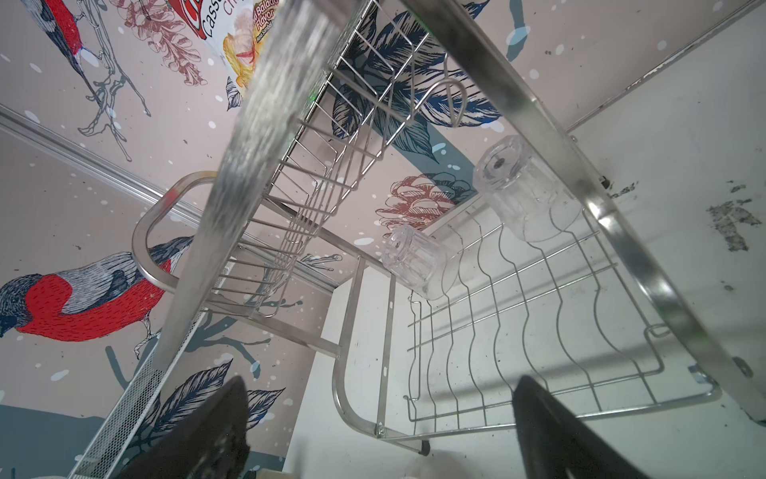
(1) Relative to the gripper, how far over to the left or right is the steel dish rack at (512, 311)?
[A] 172 mm to the left
[B] 172 mm to the right
Solution: B
(2) How much more forward travel do the fingers need to be level with the steel dish rack?
[A] 206 mm
[B] 299 mm
Solution: A
